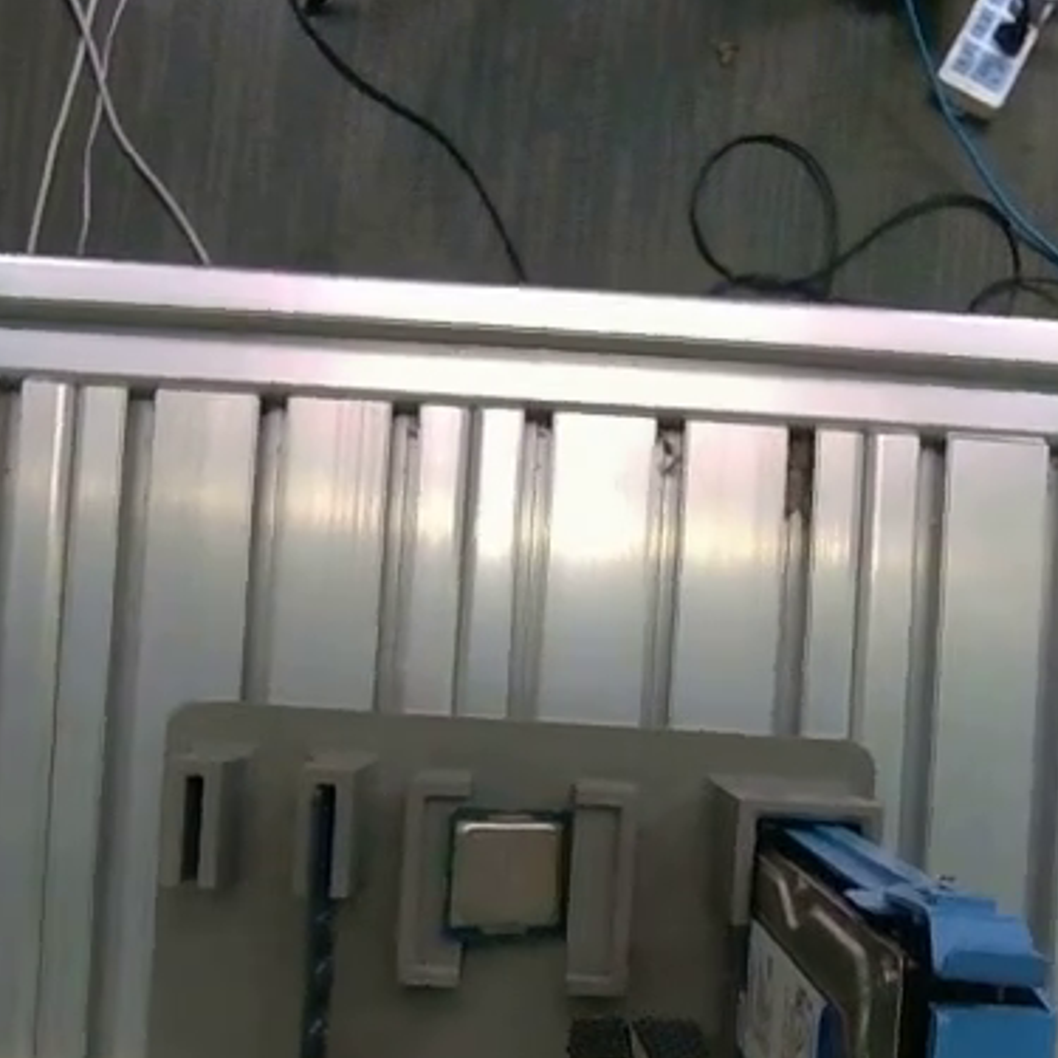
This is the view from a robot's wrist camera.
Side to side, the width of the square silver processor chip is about 3.1 cm.
